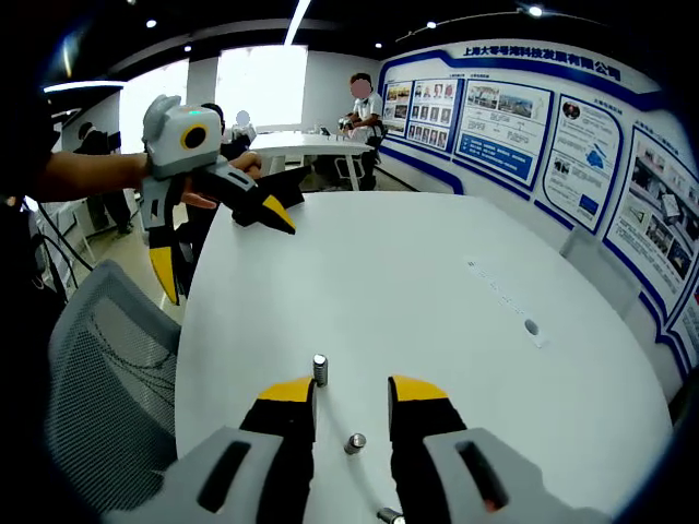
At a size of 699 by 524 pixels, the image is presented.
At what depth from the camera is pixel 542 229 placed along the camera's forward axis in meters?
1.55

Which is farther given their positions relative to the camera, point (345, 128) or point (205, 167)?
point (345, 128)

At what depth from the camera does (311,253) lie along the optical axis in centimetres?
46.3

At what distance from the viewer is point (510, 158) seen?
168.8cm

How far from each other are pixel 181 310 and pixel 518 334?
168.8cm

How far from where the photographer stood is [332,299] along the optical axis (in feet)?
1.20

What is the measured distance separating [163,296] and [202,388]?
62.98 inches

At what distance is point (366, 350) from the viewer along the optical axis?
295 mm

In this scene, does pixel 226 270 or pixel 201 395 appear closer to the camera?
pixel 201 395

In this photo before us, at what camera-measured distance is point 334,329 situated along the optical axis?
0.32m

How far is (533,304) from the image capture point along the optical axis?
0.40 meters

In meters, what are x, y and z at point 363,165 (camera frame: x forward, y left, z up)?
(2.363, -0.107, 1.159)

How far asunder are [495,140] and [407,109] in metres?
1.81

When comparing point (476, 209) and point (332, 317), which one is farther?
point (476, 209)

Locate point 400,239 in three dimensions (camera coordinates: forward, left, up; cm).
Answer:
(54.6, -11.3, 7.4)

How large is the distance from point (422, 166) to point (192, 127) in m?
3.46

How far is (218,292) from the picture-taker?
13.74 inches

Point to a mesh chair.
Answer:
[104,382]
